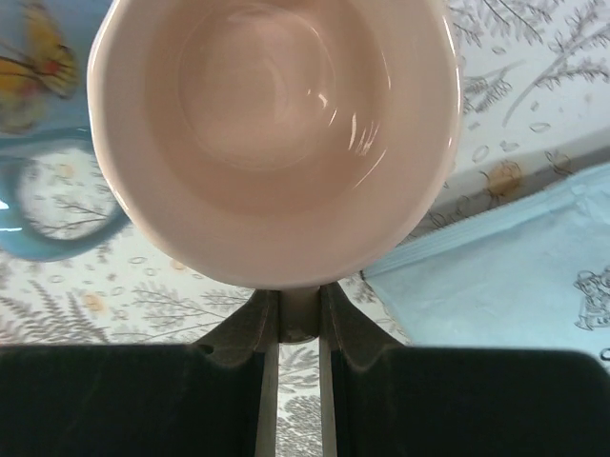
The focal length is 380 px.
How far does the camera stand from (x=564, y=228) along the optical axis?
173 mm

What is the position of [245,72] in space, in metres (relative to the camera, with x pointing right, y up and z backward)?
(-0.021, 0.057, -0.133)

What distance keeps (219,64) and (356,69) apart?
0.154 feet

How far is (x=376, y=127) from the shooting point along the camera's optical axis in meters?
0.121

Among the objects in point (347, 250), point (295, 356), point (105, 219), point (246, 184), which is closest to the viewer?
point (347, 250)

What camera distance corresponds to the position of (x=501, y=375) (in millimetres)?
32

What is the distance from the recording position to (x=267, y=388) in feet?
0.241

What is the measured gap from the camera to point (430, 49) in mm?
95

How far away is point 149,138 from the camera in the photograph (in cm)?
10.7

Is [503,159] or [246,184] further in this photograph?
[503,159]

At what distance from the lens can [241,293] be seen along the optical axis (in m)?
0.249

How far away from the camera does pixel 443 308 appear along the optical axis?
0.597ft

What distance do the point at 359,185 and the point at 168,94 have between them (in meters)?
0.067

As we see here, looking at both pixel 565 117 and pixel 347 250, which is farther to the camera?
pixel 565 117

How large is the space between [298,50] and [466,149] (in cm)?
11.3

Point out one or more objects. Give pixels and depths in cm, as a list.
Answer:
- pink mug (277, 133): 14.1 cm

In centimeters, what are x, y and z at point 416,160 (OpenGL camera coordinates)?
(3.2, 2.0, -10.6)

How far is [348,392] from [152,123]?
0.095m
